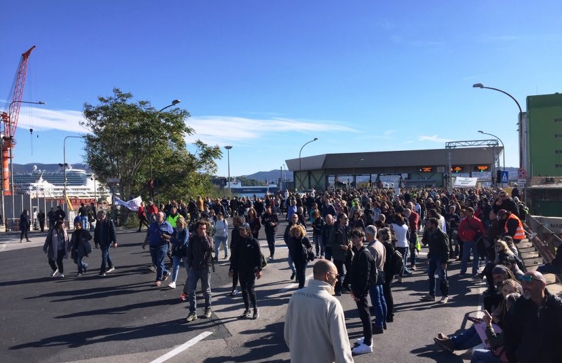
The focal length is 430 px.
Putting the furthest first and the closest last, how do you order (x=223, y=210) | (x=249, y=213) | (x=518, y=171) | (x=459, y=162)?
1. (x=459, y=162)
2. (x=223, y=210)
3. (x=518, y=171)
4. (x=249, y=213)

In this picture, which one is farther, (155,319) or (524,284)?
(155,319)

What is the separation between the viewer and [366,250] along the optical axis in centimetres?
616

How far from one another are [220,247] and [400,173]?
55.3 metres

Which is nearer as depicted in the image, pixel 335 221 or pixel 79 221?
pixel 335 221

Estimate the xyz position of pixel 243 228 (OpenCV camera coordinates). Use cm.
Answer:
(-67, 84, 764)

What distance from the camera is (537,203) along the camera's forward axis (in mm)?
23953

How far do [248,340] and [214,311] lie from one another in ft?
5.58

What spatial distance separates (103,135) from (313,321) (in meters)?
26.6

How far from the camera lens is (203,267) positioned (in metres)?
7.66

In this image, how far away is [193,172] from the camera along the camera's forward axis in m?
29.8

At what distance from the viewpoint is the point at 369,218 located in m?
12.6

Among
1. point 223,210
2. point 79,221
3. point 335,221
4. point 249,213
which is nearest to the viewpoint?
point 335,221

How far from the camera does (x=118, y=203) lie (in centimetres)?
2378

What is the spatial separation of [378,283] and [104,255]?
7945mm

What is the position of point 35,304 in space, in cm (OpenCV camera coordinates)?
(-509, 254, 885)

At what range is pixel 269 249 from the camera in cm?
1448

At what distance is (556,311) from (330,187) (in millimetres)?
49885

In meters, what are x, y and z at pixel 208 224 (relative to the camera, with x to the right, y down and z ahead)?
(-1.71, 1.02, 10.12)

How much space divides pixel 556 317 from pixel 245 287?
4.87 metres

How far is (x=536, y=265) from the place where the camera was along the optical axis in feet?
34.8

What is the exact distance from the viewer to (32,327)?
7.39 metres
